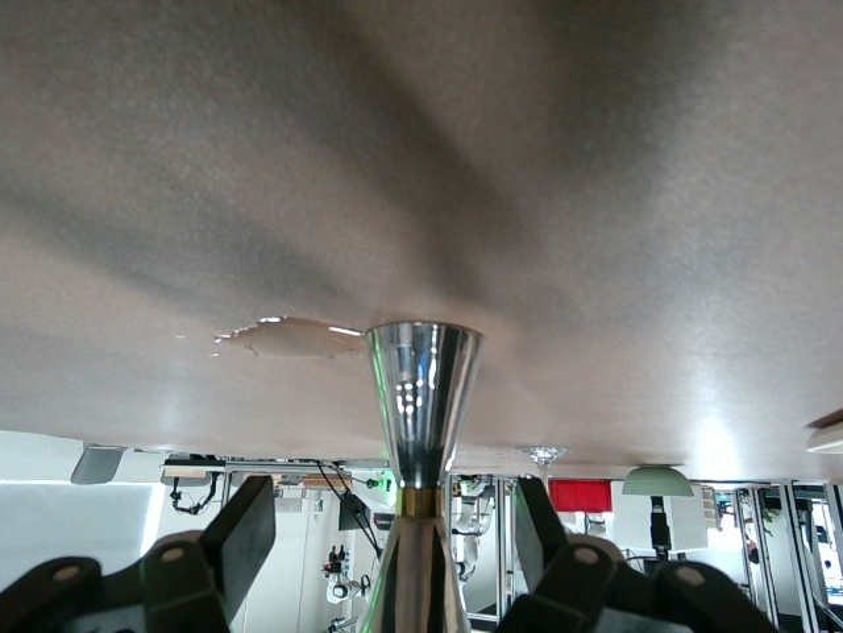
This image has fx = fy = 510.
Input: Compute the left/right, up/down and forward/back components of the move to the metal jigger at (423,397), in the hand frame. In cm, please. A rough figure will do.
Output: right: 1 centimeter, up: 4 centimeters, back: 0 centimeters
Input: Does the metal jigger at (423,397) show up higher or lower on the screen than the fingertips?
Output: higher
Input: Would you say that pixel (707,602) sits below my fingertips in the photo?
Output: yes
